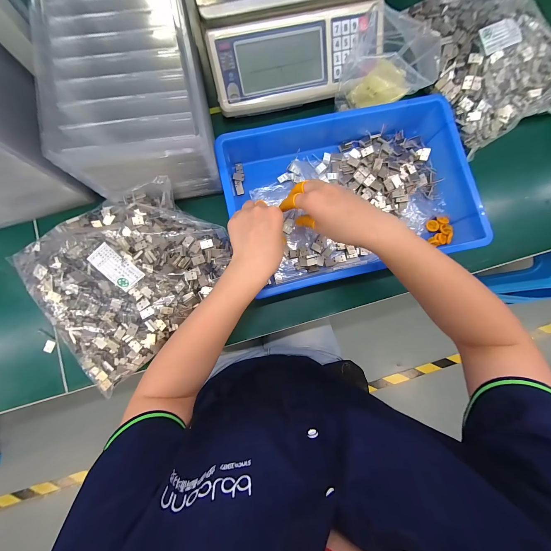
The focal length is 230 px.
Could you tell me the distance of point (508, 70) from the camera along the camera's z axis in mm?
382

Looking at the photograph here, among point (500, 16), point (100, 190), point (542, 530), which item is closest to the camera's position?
point (542, 530)

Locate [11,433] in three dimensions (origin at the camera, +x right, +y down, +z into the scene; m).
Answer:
(-1.199, 0.715, 1.057)

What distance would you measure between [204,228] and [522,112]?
0.57m

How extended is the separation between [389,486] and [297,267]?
0.27 m

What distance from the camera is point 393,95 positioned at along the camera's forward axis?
0.37 metres

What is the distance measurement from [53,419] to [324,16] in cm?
184.1

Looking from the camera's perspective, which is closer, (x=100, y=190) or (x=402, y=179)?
(x=100, y=190)

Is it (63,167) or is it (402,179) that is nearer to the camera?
(63,167)

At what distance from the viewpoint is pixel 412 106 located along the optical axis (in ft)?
1.19

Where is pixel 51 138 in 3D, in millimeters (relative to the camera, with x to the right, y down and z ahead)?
(-240, -147, 250)

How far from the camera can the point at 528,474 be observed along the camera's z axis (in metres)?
0.18

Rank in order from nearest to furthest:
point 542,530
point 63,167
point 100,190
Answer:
point 542,530 → point 63,167 → point 100,190

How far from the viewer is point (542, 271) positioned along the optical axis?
0.81 meters

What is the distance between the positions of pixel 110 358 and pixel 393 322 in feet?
3.67

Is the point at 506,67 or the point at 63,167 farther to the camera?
the point at 506,67

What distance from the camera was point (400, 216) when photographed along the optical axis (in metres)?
0.39

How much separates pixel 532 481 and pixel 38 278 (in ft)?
1.83

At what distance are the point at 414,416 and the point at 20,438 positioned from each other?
70.98 inches

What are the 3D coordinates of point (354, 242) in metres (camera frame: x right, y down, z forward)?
(0.092, -0.039, 0.273)

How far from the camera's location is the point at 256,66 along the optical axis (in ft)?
1.20

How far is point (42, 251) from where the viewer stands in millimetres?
323

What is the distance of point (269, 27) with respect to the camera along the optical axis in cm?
34.7
